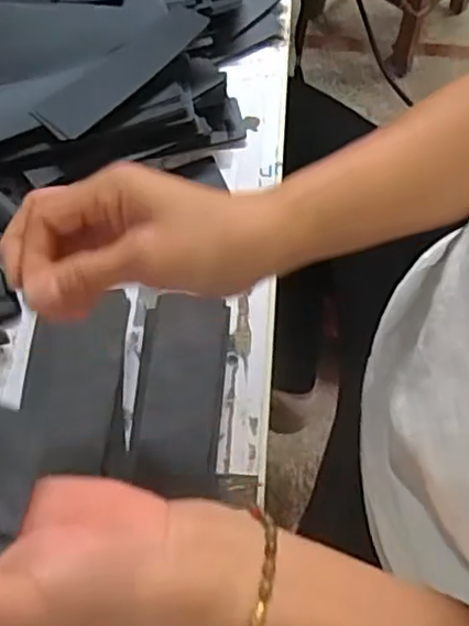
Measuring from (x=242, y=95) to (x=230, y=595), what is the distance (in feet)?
1.34

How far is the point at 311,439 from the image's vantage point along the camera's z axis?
4.146ft

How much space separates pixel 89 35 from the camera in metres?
0.55

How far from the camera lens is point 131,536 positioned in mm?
294

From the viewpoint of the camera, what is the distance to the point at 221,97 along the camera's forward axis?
1.815ft

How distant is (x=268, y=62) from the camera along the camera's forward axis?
23.01 inches

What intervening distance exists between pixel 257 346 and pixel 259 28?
297 millimetres

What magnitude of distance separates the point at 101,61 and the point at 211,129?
108mm

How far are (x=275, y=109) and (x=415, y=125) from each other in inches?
8.22

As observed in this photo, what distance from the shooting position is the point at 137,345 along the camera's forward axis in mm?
509

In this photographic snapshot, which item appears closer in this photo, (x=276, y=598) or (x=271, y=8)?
(x=276, y=598)

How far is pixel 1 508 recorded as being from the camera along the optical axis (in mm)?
293

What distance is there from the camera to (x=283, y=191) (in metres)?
0.35

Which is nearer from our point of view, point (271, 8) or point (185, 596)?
point (185, 596)

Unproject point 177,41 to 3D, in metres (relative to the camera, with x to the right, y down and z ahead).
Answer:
(-0.047, -0.227, 0.542)

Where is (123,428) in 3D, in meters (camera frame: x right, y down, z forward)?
(-0.072, 0.072, 0.478)

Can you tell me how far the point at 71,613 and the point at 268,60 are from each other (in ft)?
1.53

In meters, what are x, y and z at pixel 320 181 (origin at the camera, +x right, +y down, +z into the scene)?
(0.048, -0.073, 0.362)

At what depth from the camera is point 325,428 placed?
50.20 inches

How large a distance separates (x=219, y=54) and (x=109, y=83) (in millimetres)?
106
